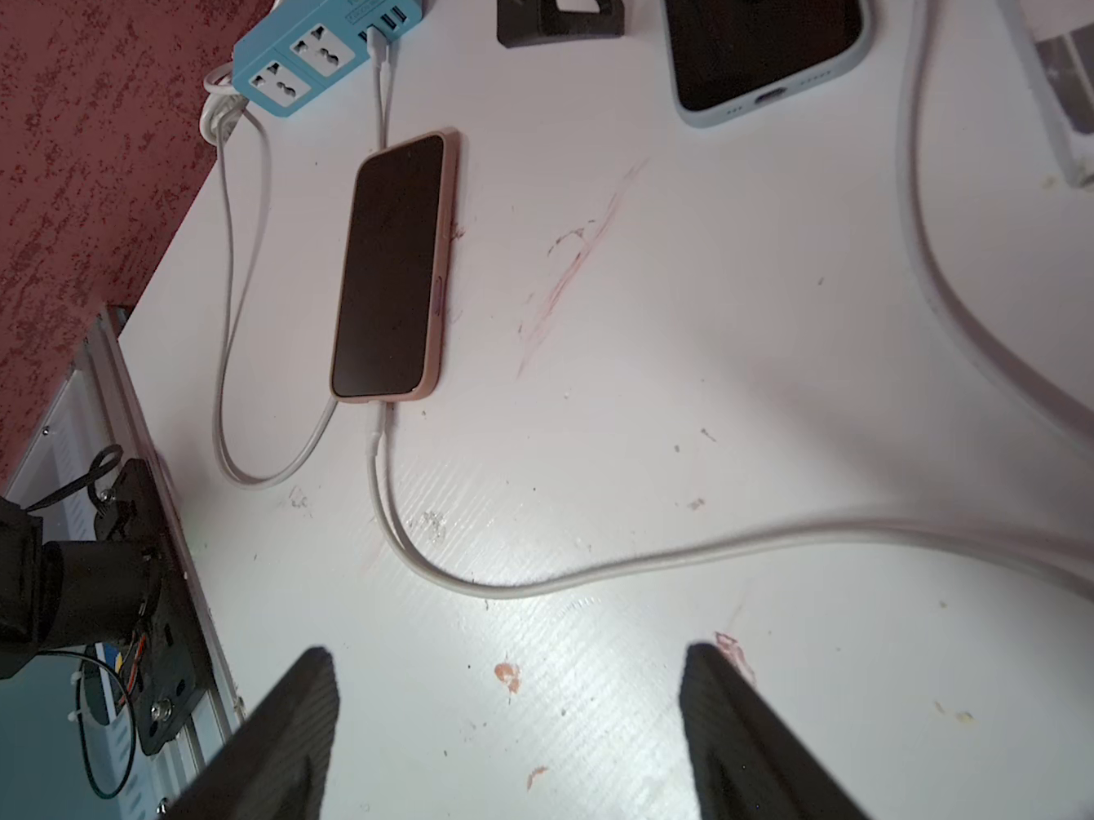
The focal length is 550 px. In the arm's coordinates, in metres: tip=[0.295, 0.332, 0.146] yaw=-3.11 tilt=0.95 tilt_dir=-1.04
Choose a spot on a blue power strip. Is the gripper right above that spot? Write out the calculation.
Blue power strip: pixel (301, 50)
Where the gripper would land: (707, 623)
Offset right in the image ≈ -0.231 m
Offset up in the image ≈ 0.342 m
Image right, in the arm's axes = (cos(yaw), sin(yaw)) = (cos(-3.11), sin(-3.11)) = (-1.000, -0.032)
Image up, in the arm's axes = (-sin(yaw), cos(yaw)) = (0.032, -1.000)
Move = offset right × image right + offset up × image up = -0.231 × (-1.000, -0.032) + 0.342 × (0.032, -1.000) = (0.242, -0.335) m
Target = tip + move = (0.295, 0.332) + (0.242, -0.335) = (0.537, -0.003) m
Distance to move = √(0.242² + (-0.335)²) = 0.413 m
Lined up (within 0.02 m)? 0.413 ≥ 0.02, so no
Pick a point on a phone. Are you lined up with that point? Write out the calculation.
Phone: pixel (405, 193)
Where the gripper would land: (707, 623)
Offset right in the image ≈ -0.144 m
Offset up in the image ≈ 0.213 m
Image right, in the arm's axes = (cos(yaw), sin(yaw)) = (cos(-3.11), sin(-3.11)) = (-1.000, -0.032)
Image up, in the arm's axes = (-sin(yaw), cos(yaw)) = (0.032, -1.000)
Move = offset right × image right + offset up × image up = -0.144 × (-1.000, -0.032) + 0.213 × (0.032, -1.000) = (0.151, -0.208) m
Target = tip + move = (0.295, 0.332) + (0.151, -0.208) = (0.446, 0.124) m
Distance to move = √(0.151² + (-0.208)²) = 0.257 m
Lined up (within 0.02 m)? 0.257 ≥ 0.02, so no
